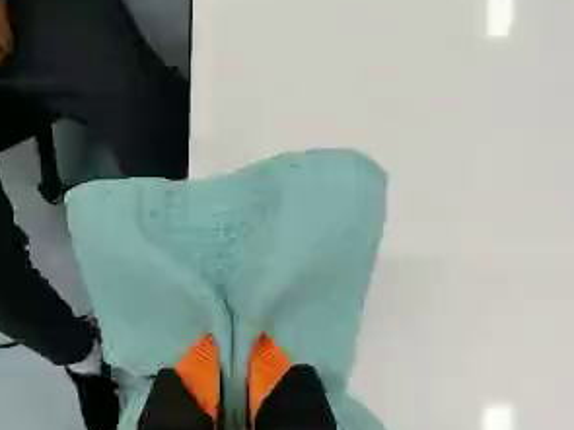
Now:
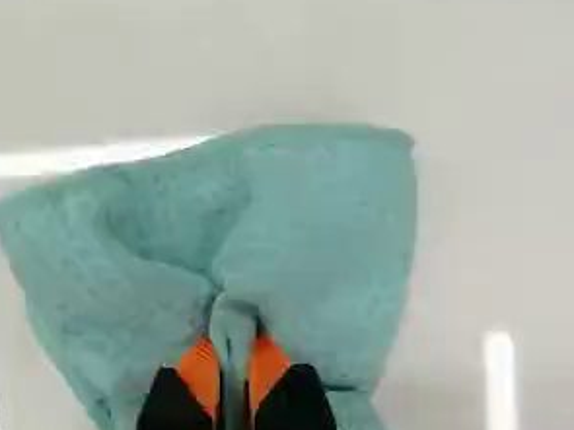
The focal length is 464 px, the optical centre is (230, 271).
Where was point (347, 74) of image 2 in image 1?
[407, 193]
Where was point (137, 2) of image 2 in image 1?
[295, 142]
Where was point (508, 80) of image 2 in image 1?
[496, 206]
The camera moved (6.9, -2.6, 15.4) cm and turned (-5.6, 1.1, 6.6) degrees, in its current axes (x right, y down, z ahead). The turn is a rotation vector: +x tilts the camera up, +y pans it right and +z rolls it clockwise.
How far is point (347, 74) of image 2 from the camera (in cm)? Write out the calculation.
In image 1: (407, 193)
Lens distortion: small
Corrected for the turn = (407, 193) rotated by (5.6, -1.1, -6.6) degrees = (388, 126)
Disparity in y = 126 − 74 = 52 px
Pixels from centre = 126 − 271 = -145 px
Depth = (focal length × move down − pixels from centre × move ahead) / disparity = (464 × (-2.6) − (-145) × 15.4) / 52 = (-1206.4 − (-2233)) / 52 = 1026.6 / 52 = 19.7 cm
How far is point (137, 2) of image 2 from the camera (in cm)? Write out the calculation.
In image 1: (295, 142)
Lens distortion: small
Corrected for the turn = (295, 142) rotated by (5.6, -1.1, -6.6) degrees = (270, 86)
Disparity in x = 270 − 137 = 133 px
Pixels from centre = 270 − 230 = 40 px
Depth = (focal length × move right − pixels from centre × move ahead) / disparity = (464 × 6.9 − 40 × 15.4) / 133 = (3201.6 − 616) / 133 = 2585.6 / 133 = 19.4 cm
